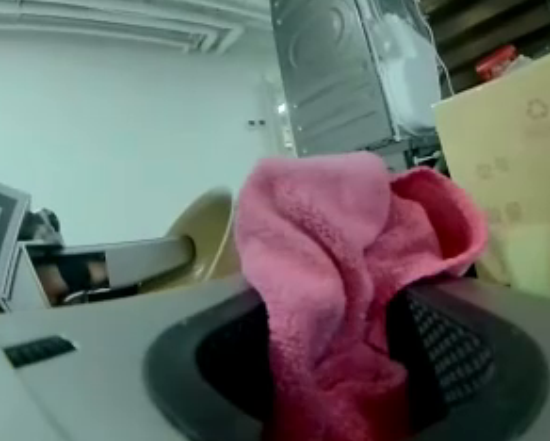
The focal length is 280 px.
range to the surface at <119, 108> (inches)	82
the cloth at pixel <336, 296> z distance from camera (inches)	3
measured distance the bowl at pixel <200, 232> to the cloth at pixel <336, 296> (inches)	7
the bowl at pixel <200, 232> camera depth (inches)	10
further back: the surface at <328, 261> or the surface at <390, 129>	surface at <390, 129>
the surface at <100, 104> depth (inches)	80
